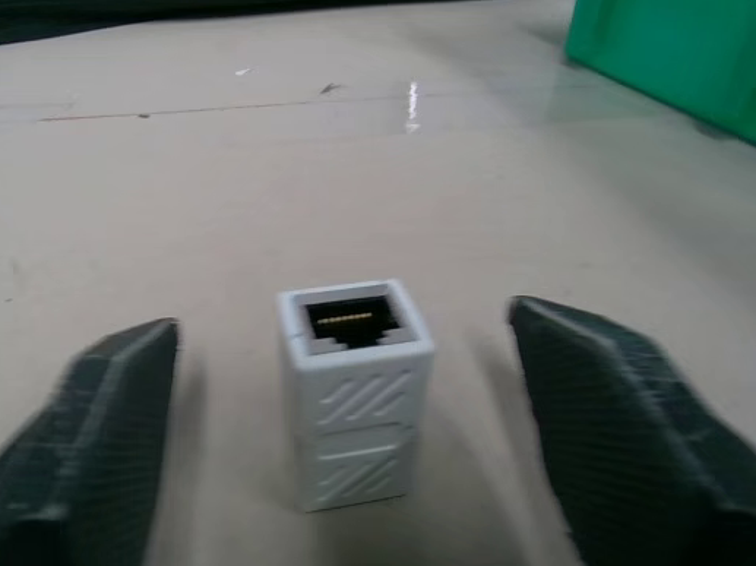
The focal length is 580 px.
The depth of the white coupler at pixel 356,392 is 8.1 cm.
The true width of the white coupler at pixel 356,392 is 1.9 cm.
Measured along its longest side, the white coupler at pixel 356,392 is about 3.4 cm.
